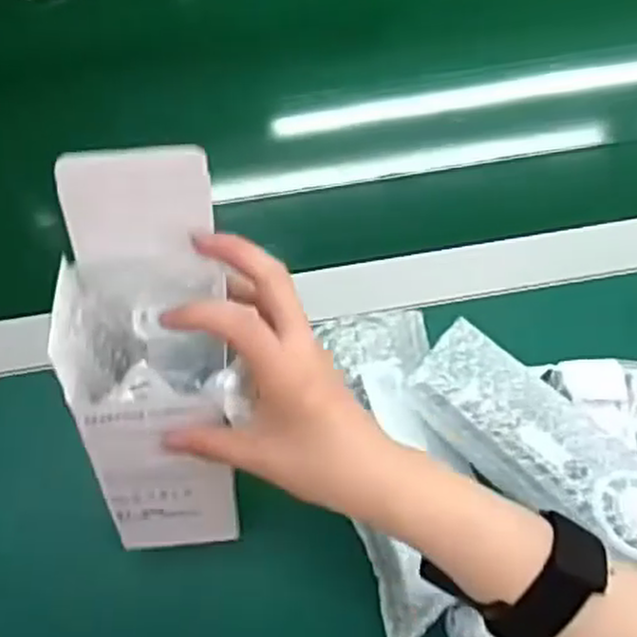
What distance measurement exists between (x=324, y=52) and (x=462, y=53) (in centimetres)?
19.1

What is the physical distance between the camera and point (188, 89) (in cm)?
92.7

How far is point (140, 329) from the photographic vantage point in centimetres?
36.7

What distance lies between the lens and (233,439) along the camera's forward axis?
0.343 m

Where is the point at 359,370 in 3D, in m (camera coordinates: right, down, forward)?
(0.024, 0.034, 0.516)

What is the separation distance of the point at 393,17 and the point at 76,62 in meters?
0.406

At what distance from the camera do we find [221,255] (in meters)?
0.351

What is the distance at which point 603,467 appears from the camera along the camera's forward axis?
49.1 centimetres

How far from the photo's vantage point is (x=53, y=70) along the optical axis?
2.671 ft

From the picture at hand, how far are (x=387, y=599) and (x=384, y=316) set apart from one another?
0.188 metres

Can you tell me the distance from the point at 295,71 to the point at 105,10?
26.1cm

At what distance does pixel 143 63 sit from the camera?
34.62 inches

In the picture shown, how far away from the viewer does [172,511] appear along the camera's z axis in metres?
0.427

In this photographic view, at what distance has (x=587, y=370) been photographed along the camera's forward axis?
56.1 centimetres

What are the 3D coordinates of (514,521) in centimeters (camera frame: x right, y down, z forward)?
(8.6, 9.2, 35.7)

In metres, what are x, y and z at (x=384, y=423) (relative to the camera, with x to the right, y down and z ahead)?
(0.041, 0.069, 0.515)
